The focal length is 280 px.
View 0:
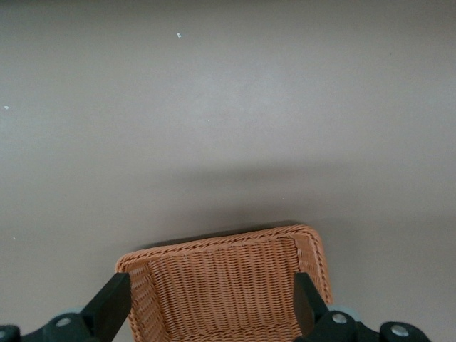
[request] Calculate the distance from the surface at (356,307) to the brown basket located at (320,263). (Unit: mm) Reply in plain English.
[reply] They're about 157 millimetres apart.
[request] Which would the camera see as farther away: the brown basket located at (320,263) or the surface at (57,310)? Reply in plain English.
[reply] It would be the surface at (57,310).
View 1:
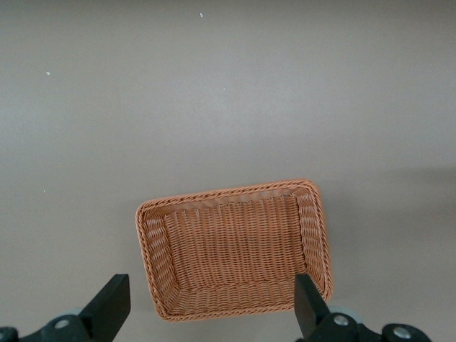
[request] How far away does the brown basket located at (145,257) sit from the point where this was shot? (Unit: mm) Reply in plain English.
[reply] 523 millimetres from the camera.
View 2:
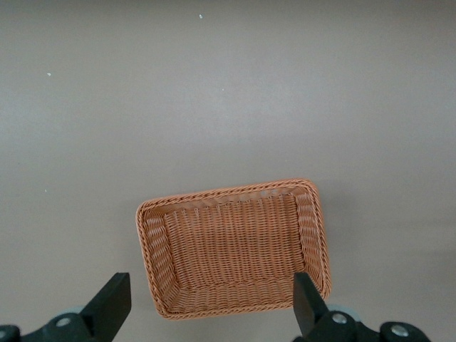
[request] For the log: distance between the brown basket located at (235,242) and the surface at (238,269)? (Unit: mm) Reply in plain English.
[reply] My estimate is 59 millimetres.
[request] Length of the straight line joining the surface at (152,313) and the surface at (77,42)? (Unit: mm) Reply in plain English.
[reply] Around 592 millimetres.
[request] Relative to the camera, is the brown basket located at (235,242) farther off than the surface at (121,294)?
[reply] Yes
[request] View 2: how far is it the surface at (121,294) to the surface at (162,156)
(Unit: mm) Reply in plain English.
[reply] approx 446 millimetres
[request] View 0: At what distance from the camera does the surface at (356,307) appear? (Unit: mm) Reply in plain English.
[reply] It's 510 millimetres away.
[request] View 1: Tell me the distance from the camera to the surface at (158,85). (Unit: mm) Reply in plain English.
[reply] The camera is 555 millimetres from the surface at (158,85).
